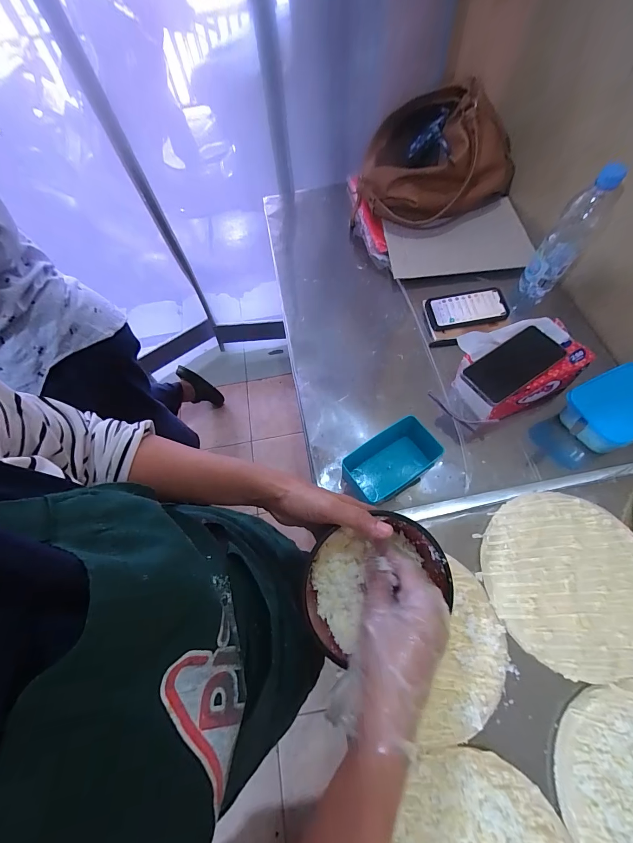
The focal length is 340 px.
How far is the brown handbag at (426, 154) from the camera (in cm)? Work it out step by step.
Edge pixels: (357, 194), (506, 131)
True size across the line of sight ≈ 35.8 cm
Apparent size = √((506 - 357)² + (194 - 131)²) = 162 px
Depth = focal length · true size / apparent size = 340 · 35.8 / 162 = 75.1 cm
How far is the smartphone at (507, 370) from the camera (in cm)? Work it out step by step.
Edge pixels: (474, 390), (552, 338)
True size across the line of sight ≈ 15.5 cm
Apparent size = √((552 - 474)² + (390 - 338)²) = 94 px
Depth = focal length · true size / apparent size = 340 · 15.5 / 94 = 56.1 cm
